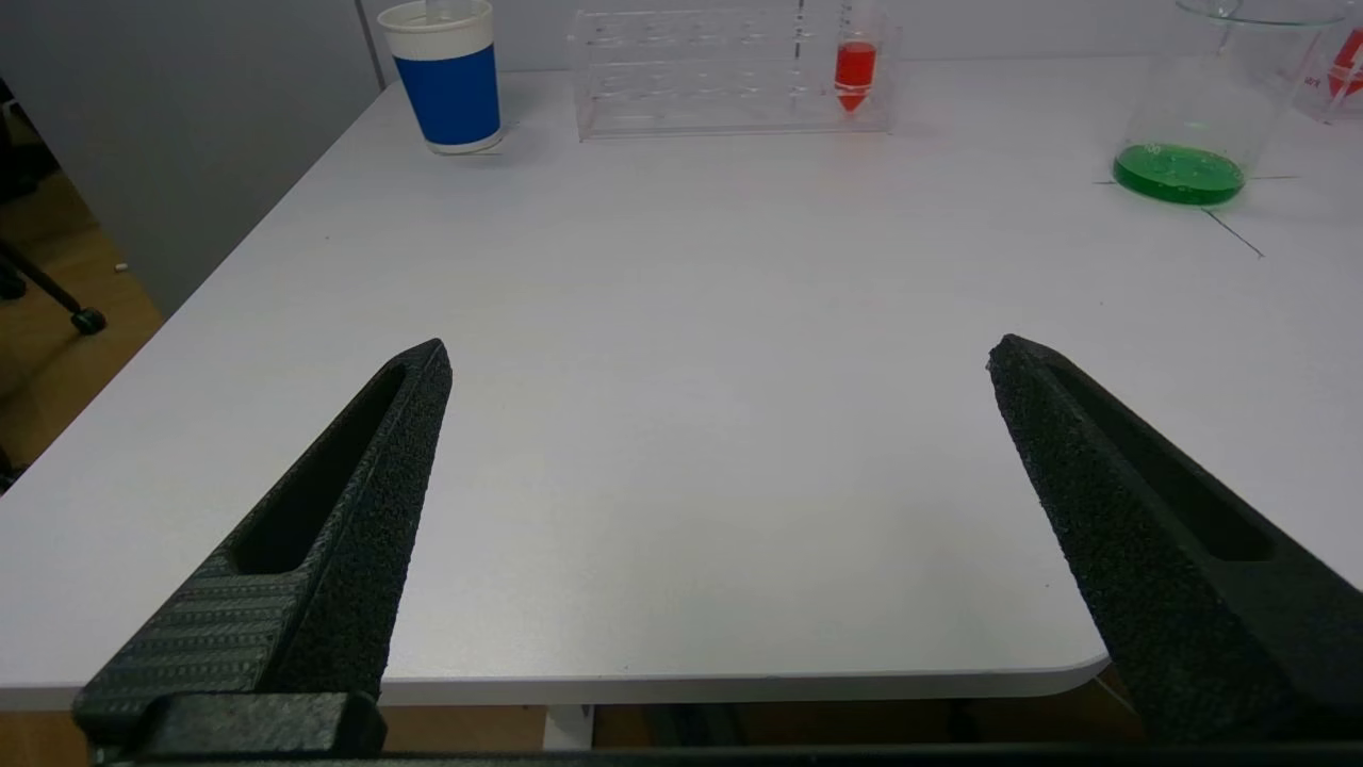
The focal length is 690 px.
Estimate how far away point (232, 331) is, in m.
0.36
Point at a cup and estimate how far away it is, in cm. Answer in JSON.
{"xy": [442, 51], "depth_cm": 47.8}
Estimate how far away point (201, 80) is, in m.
0.77
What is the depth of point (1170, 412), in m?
0.29
